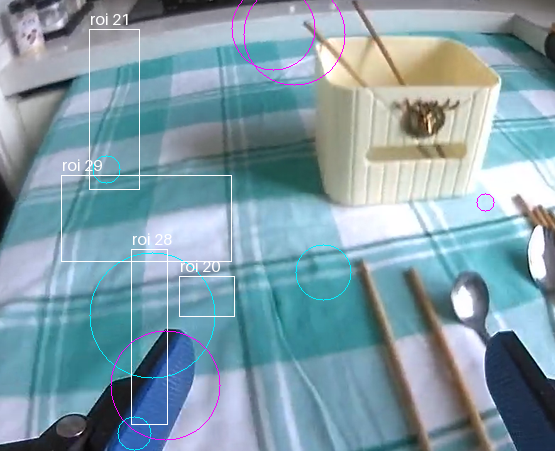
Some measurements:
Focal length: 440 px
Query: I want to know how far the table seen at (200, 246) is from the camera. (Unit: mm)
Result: 395 mm
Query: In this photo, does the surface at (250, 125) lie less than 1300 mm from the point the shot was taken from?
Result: yes
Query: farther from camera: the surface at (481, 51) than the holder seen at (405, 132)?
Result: yes
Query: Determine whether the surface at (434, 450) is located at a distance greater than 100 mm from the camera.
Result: yes
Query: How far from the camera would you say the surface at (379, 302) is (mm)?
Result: 331 mm
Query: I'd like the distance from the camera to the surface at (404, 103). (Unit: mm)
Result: 342 mm
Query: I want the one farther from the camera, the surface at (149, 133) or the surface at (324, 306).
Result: the surface at (149, 133)
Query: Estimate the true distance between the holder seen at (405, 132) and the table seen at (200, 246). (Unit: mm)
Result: 208 mm
